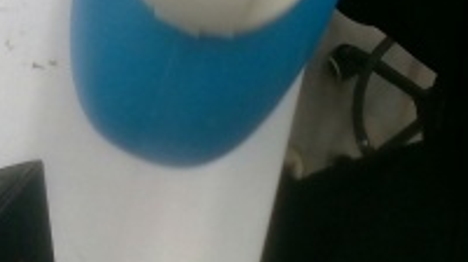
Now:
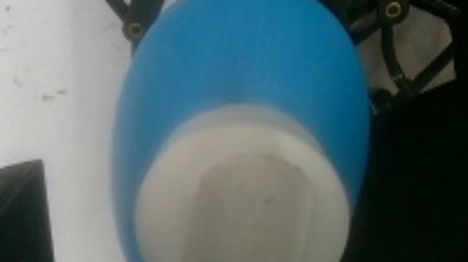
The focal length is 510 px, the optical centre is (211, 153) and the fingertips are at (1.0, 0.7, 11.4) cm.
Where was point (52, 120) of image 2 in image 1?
[37, 90]
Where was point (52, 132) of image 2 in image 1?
[34, 103]
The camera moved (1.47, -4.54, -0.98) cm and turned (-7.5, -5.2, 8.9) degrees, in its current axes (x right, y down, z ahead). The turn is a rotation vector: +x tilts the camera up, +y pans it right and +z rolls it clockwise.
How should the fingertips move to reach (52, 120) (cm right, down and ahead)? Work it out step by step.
Same point in image 1: (37, 90)
Lens distortion: small
Corrected for the turn = (37, 90) rotated by (7.5, 5.2, -8.9) degrees = (71, 48)
Parallax in y = 48 − 120 = -72 px
Pixels from centre = 48 − 153 = -105 px
Depth = (focal length × move down − pixels from centre × move ahead) / parallax = (510 × (-4.54) − (-105) × (-0.98)) / (-72) = (-2315.4 − 102.9) / (-72) = -2418.3 / (-72) = 33.6 cm
Right of the camera = (x − centre x) × depth / focal length = (52 − 211) × 33.6 / 510 = -10.5 cm
Down from the camera = (y − centre y) × depth / focal length = (120 − 153) × 33.6 / 510 = -2.2 cm
From the fingertips = (right, down, depth) − fingertips = (-10.5, -2.2, 33.6) − (1.0, 0.7, 11.4) = (-11.5, -2.9, 22.2) cm
If I closed now, would that point be between the fingertips? no
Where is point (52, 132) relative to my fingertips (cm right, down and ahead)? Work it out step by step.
Same point in image 1: (34, 103)
Lens distortion: small
Corrected for the turn = (34, 103) rotated by (7.5, 5.2, -8.9) degrees = (71, 61)
Parallax in y = 61 − 132 = -71 px
Pixels from centre = 61 − 153 = -92 px
Depth = (focal length × move down − pixels from centre × move ahead) / parallax = (510 × (-4.54) − (-92) × (-0.98)) / (-71) = (-2315.4 − 90.16) / (-71) = -2405.56 / (-71) = 33.9 cm
Right of the camera = (x − centre x) × depth / focal length = (52 − 211) × 33.9 / 510 = -10.6 cm
Down from the camera = (y − centre y) × depth / focal length = (132 − 153) × 33.9 / 510 = -1.4 cm
From the fingertips = (right, down, depth) − fingertips = (-10.6, -1.4, 33.9) − (1.0, 0.7, 11.4) = (-11.6, -2.1, 22.5) cm
If I closed now, would that point be between the fingertips? no
